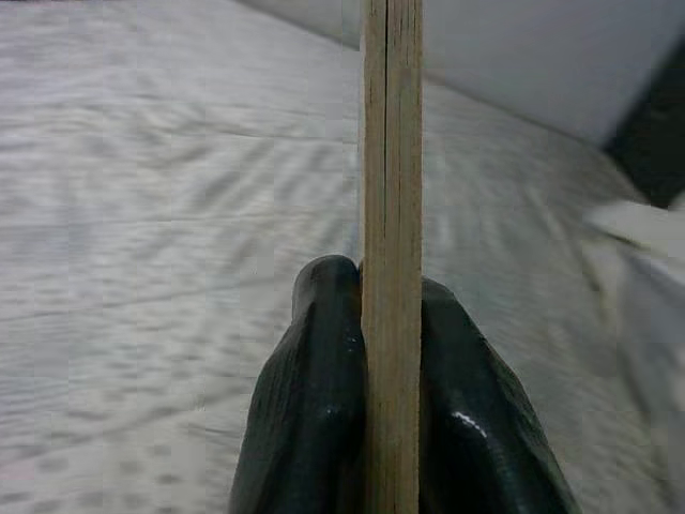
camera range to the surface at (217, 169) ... 0.53 meters.
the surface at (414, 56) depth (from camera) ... 0.07 meters.
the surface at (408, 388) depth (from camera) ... 0.06 meters.
